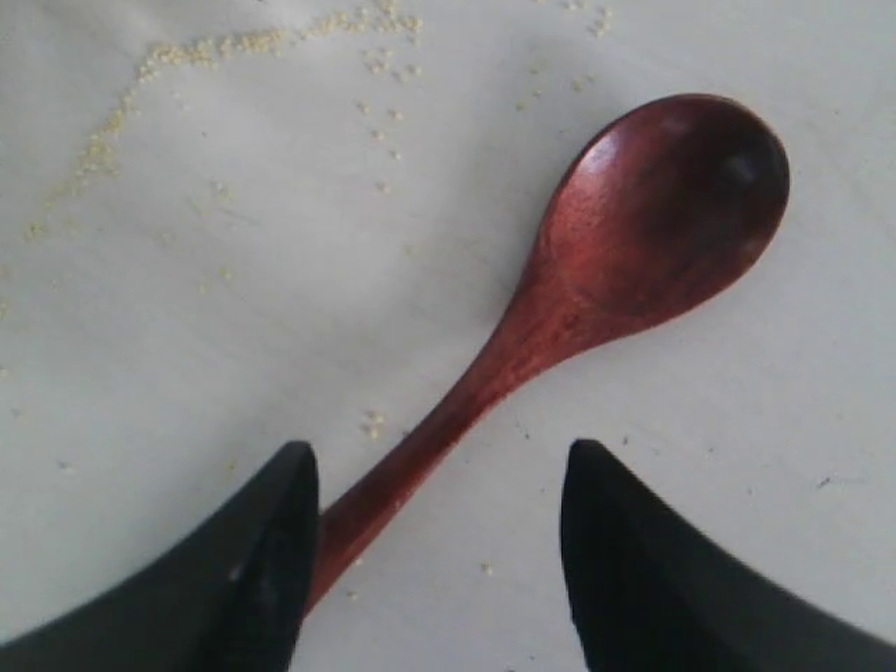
I need to point straight at the wooden spoon seen at (x=658, y=210). How much left/right, how much up/down? Measure in millimeters. For the TCP to aim directly at the wooden spoon seen at (x=658, y=210), the required in-plane correction is 48 millimetres right and 38 millimetres up.
How far ahead along the tool axis is the wooden spoon seen at (x=658, y=210) from the TCP? Measure in millimeters. The approach depth from the fingertips to the wooden spoon seen at (x=658, y=210) is about 48 millimetres.
